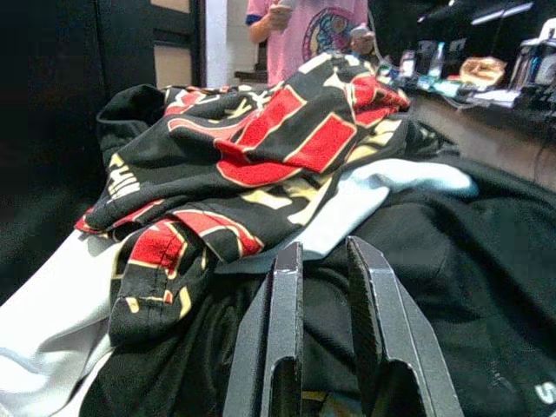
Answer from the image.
Between pixel (271, 377) and pixel (79, 115), the one that comes first in depth is pixel (271, 377).
From the lens, pixel (212, 96) is about 29.3 cm away.
The camera sees pixel (326, 388) at a depth of 14.1 cm.
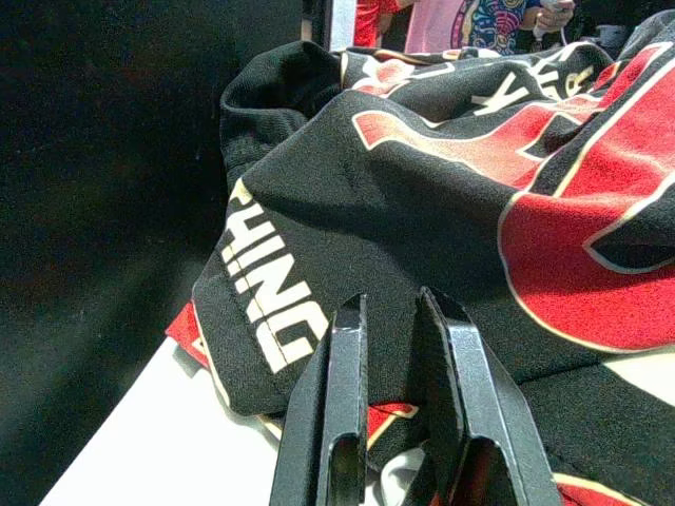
Between pixel (175, 256) and pixel (391, 138), the one that comes first in depth is pixel (391, 138).
From the lens, pixel (12, 248) is about 11.1 cm away.
The camera sees pixel (513, 113) at a depth of 15.0 cm.
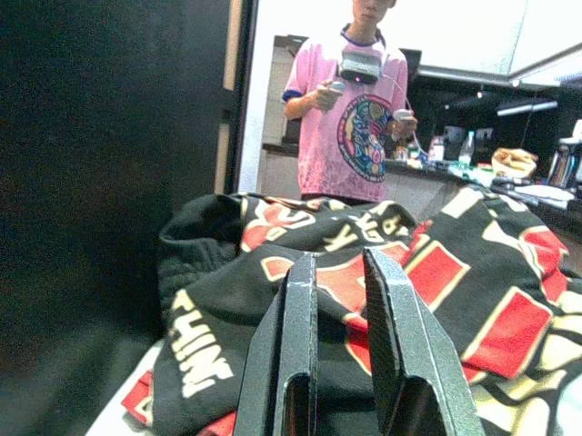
Between pixel (348, 396) and pixel (335, 113), the one that comes first in depth is pixel (348, 396).
From the lens, pixel (524, 313) is about 14.8 cm away.
The camera sees pixel (134, 67) at a depth of 19.4 cm.
